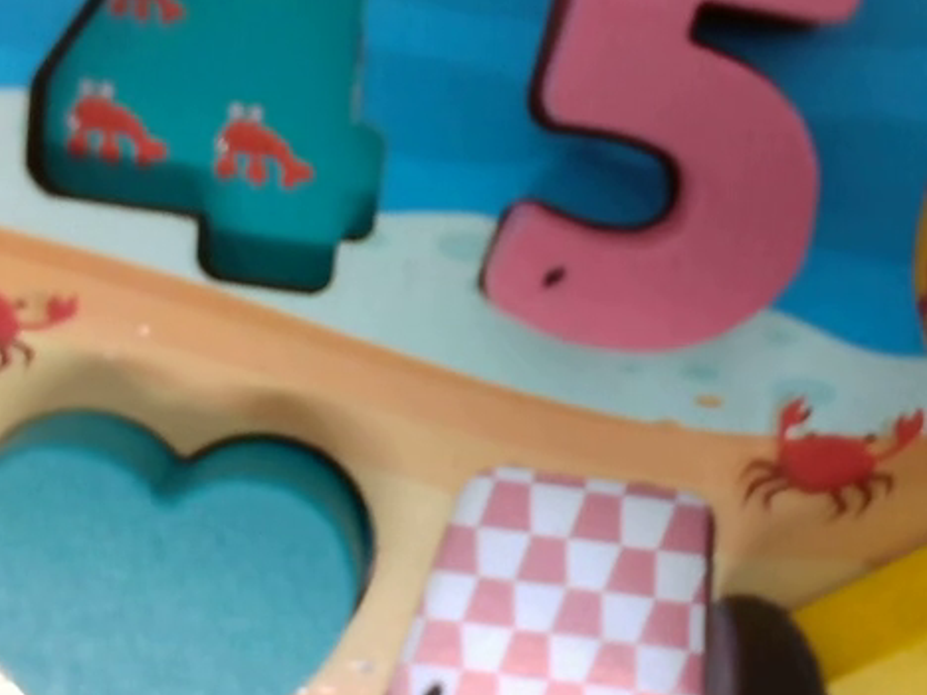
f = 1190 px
Say the teal heart is blown rightward. Does it drift toward the edge or the middle of the image?
A: the edge
B: the middle
B
Is the teal heart closer to the image's left edge than to its right edge?
A: no
B: yes
B
